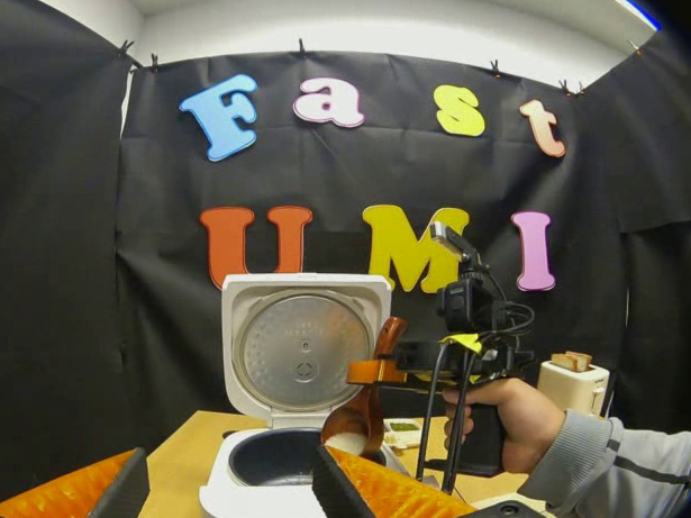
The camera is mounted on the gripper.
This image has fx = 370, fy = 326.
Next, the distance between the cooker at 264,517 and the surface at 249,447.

~7.8 inches

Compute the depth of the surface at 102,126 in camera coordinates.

~31.9 inches

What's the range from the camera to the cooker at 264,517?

~8.1 inches

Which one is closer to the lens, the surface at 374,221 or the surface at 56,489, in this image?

the surface at 56,489

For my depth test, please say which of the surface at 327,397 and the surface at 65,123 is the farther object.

the surface at 65,123

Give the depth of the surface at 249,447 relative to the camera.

~15.3 inches

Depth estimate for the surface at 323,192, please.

~40.4 inches

